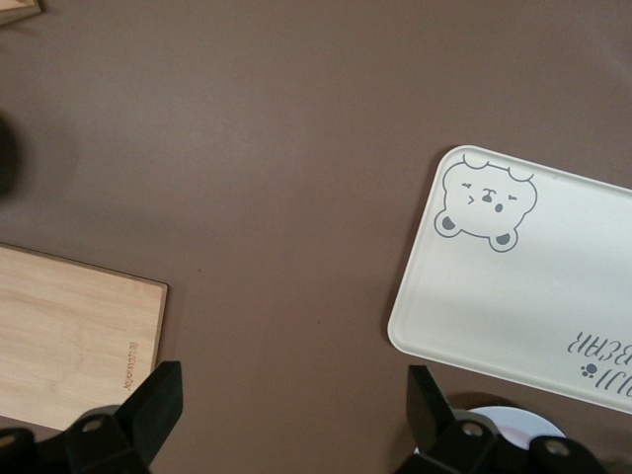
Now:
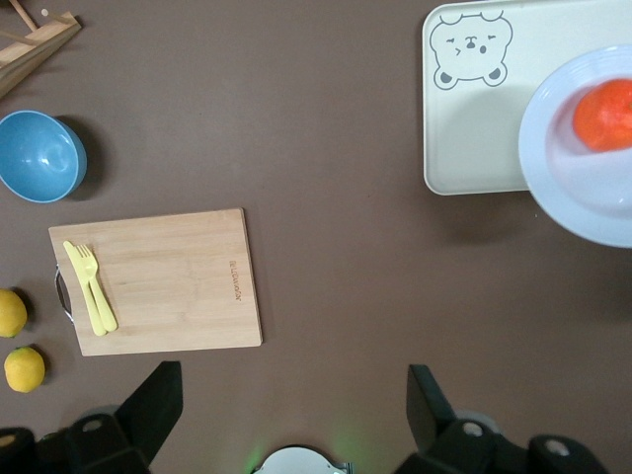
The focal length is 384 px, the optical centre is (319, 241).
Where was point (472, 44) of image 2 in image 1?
[489, 198]
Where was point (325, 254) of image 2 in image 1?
[247, 369]
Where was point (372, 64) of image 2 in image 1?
[371, 179]
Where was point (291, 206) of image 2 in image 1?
[225, 304]
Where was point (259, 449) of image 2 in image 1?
out of view
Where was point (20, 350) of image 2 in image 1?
out of view
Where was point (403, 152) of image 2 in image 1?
[373, 288]
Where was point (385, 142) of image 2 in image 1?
[357, 270]
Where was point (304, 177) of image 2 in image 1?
[251, 276]
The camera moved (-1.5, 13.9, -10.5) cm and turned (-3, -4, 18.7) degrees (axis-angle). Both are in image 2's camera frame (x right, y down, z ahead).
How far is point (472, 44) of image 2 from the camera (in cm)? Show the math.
Match in image 1: (489, 198)
Lens distortion: small
Corrected for the turn = (489, 198) rotated by (3, 4, -18.7) degrees = (496, 117)
Disparity in y = 117 − 44 = 73 px
Pixels from centre = 117 − 241 = -124 px
Depth = (focal length × move down − pixels from centre × move ahead) / disparity = (384 × 13.9 − (-124) × (-10.5)) / 73 = (5337.6 − 1302) / 73 = 4035.6 / 73 = 55.3 cm
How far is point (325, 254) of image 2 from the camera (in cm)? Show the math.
Match in image 1: (247, 369)
Lens distortion: small
Corrected for the turn = (247, 369) rotated by (3, 4, -18.7) degrees = (315, 358)
Disparity in y = 358 − 254 = 104 px
Pixels from centre = 358 − 241 = 117 px
Depth = (focal length × move down − pixels from centre × move ahead) / disparity = (384 × 13.9 − 117 × (-10.5)) / 104 = (5337.6 − (-1228.5)) / 104 = 6566.1 / 104 = 63.1 cm
